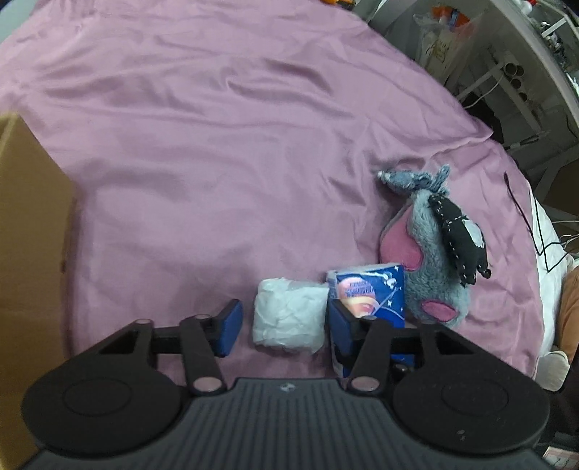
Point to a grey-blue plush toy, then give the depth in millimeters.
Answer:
(430, 253), 154 millimeters

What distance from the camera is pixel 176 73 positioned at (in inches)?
7.25

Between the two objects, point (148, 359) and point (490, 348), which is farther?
point (490, 348)

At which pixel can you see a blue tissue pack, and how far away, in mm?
(376, 289), 158 mm

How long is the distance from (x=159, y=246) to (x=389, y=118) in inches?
9.82

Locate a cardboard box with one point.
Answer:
(28, 253)

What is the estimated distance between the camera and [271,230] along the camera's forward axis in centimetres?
17.7

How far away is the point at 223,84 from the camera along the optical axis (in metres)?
0.20

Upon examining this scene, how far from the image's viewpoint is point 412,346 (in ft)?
0.28

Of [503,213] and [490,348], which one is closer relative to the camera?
[490,348]

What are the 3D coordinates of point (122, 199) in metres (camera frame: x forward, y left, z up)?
(0.154, 0.109, 0.028)

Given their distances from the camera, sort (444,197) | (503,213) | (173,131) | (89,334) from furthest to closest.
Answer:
(503,213)
(173,131)
(444,197)
(89,334)

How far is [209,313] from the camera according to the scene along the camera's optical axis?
6.02 inches

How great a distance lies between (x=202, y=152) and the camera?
178 millimetres

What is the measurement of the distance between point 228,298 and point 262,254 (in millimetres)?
35

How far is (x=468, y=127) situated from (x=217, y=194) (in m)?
0.38

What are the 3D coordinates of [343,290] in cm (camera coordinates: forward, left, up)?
(15.5, -3.3, -2.9)

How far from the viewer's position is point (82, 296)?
0.431 feet

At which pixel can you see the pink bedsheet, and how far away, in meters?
(216, 144), 0.182 meters

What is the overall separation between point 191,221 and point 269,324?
80mm

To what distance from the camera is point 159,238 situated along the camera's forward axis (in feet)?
0.51
